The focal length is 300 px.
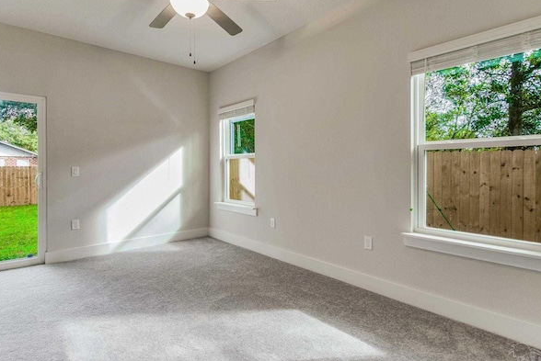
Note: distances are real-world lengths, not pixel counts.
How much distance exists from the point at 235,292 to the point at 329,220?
1186 millimetres

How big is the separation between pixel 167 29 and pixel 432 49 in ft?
8.93

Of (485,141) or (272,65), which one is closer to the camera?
(485,141)

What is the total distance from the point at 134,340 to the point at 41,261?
236cm

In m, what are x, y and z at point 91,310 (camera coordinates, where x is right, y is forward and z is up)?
(-1.41, 2.33, -1.03)

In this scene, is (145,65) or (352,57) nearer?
(352,57)

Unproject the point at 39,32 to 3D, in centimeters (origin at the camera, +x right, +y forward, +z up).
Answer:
(-265, 336, 170)

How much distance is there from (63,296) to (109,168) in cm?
180

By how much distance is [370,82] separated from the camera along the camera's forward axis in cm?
273

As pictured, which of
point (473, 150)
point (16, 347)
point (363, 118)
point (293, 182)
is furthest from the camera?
point (293, 182)

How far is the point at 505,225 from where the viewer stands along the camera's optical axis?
2107 mm

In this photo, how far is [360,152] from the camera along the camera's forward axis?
9.26 feet

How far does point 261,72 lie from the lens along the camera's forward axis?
388cm

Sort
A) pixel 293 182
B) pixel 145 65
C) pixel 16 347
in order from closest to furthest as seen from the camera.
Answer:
pixel 16 347
pixel 293 182
pixel 145 65

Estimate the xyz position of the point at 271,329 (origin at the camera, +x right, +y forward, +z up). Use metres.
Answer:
(0.01, 2.09, -1.04)

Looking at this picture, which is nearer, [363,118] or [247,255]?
[363,118]

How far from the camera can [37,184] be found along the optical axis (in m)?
3.41

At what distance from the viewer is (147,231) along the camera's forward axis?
4296 mm

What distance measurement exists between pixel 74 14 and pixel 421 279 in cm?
409

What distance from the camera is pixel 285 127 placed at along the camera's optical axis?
3.56 metres

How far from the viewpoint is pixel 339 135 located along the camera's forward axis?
2.99 metres

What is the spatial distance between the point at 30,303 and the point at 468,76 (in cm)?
394

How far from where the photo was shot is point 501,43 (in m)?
2.00
